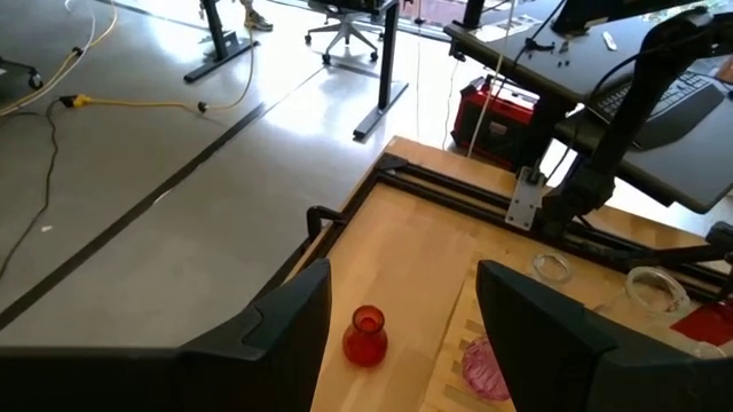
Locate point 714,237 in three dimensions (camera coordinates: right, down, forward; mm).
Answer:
(463, 38, 493)

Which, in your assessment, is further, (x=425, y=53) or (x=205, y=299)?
(x=425, y=53)

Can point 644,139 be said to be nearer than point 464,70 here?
Yes

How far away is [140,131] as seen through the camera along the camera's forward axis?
7.175ft

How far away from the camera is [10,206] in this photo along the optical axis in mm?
1758

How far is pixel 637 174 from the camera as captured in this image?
775 mm

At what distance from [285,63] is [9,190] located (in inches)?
71.73

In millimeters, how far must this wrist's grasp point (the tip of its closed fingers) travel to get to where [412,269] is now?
562

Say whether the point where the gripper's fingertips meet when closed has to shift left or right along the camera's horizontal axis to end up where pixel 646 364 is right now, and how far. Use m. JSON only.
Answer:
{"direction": "right", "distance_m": 0.027}

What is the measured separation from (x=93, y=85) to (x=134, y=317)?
1.908 meters

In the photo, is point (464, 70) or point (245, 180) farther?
point (464, 70)

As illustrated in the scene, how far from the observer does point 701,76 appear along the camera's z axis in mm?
998

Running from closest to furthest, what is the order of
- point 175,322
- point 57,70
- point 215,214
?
point 175,322 → point 215,214 → point 57,70

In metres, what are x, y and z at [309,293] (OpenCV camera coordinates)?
(-0.013, 0.018, 0.080)

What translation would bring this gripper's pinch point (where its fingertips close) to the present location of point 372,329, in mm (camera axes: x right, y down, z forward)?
(-6, 139, 379)

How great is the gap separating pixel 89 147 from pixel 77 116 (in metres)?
0.362

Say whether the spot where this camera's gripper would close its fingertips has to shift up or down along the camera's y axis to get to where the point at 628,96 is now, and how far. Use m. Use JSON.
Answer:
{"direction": "up", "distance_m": 0.187}

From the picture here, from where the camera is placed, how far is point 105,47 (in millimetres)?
2825

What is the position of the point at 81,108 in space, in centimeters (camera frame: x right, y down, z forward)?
(-181.7, -64.1, 231.1)

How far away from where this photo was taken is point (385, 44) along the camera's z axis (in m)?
2.159

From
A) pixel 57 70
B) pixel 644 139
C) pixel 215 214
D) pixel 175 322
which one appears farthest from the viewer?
pixel 57 70

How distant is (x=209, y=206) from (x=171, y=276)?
0.407m

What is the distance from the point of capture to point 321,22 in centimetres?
321.4

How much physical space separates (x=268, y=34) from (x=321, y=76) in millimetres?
791

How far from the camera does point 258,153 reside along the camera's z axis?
210.7 centimetres

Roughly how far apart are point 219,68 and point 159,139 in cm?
85.2

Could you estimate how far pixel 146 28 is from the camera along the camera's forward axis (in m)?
3.065
